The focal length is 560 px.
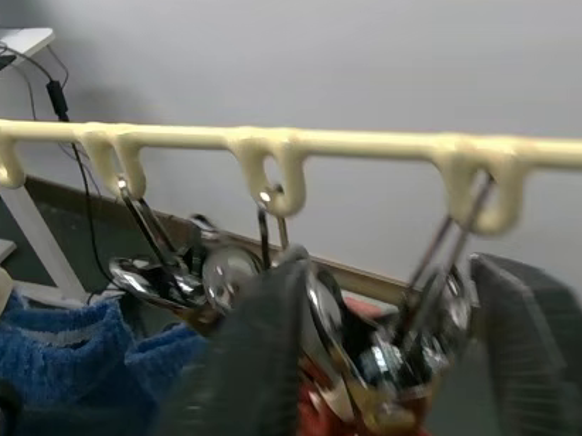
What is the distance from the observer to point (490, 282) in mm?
91

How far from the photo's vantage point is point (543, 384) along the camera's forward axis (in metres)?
0.067

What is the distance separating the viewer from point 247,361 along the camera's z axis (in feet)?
0.233

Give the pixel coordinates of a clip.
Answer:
[377, 395]

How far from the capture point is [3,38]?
104.3cm

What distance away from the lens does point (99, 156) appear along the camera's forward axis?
0.160 metres

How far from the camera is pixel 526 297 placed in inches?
3.05
